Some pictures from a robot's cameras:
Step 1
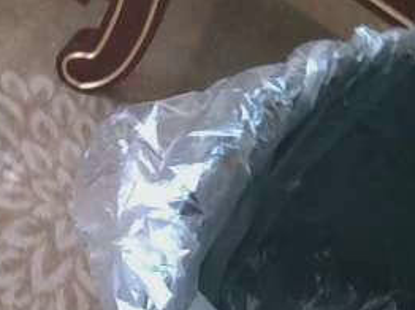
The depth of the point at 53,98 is eighty-two centimetres.
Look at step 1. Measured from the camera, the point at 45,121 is seventy-eight centimetres away.
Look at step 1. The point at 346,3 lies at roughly one hundred fifty-nine centimetres from the camera.
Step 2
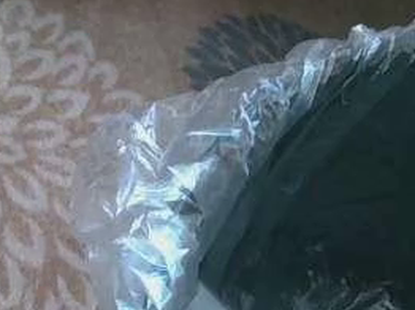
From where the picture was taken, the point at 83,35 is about seventy-six centimetres away.
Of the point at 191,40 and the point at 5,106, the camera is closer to the point at 5,106.
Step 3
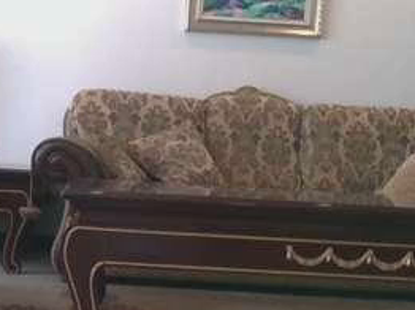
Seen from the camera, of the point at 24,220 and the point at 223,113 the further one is the point at 223,113.
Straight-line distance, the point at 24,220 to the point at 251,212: one hundred forty-eight centimetres.
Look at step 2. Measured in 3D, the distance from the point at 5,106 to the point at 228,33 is thirty-eight centimetres.
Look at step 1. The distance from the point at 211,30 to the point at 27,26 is thirty-eight centimetres.
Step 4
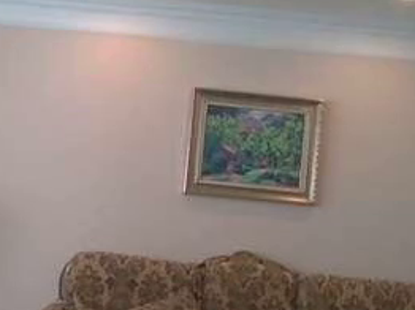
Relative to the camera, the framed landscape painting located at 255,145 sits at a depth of three hundred ninety-two centimetres.
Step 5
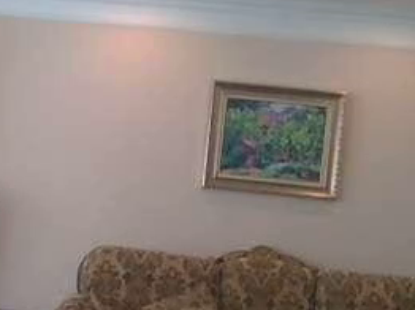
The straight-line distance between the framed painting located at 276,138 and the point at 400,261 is one hundred four centimetres.
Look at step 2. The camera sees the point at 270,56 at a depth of ninety-three centimetres.
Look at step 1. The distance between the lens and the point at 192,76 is one hundred three centimetres.
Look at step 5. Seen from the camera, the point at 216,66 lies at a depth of three hundred ninety-one centimetres.
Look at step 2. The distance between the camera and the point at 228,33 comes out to ninety-one centimetres.
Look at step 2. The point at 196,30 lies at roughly eighty-eight centimetres from the camera.
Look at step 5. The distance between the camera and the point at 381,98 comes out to four hundred three centimetres.
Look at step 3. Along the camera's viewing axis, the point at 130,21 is three hundred seventy-seven centimetres out.
